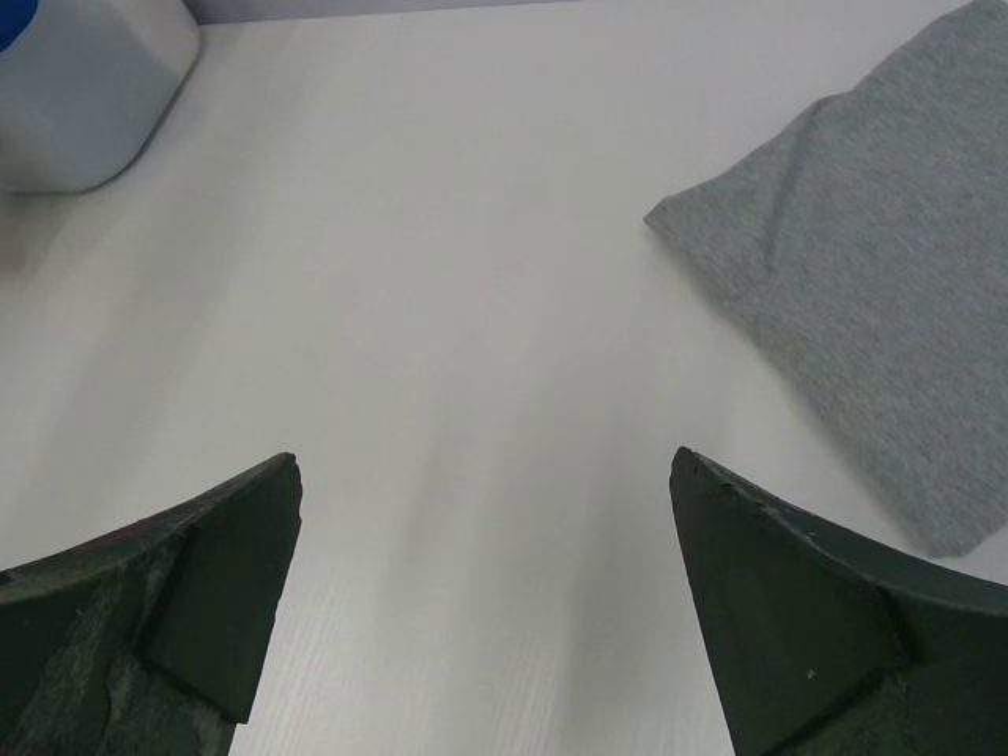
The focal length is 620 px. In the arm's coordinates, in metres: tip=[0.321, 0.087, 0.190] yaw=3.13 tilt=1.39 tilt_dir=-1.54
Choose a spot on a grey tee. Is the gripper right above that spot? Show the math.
Grey tee: pixel (852, 243)
Spot straight below the gripper: (586, 596)
Offset right in the image ≈ 0.151 m
Offset up in the image ≈ 0.158 m
Image right, in the arm's axes = (cos(yaw), sin(yaw)) = (cos(3.13), sin(3.13)) = (-1.000, 0.012)
Image up, in the arm's axes = (-sin(yaw), cos(yaw)) = (-0.012, -1.000)
Move = offset right * image right + offset up * image up = 0.151 * (-1.000, 0.012) + 0.158 * (-0.012, -1.000) = (-0.153, -0.156) m
Target = tip + move = (0.321, 0.087) + (-0.153, -0.156) = (0.168, -0.069) m
Distance to move = sqrt((-0.153)^2 + (-0.156)^2) = 0.219 m
Lined up (within 0.02 m)? 0.219 >= 0.02, so no
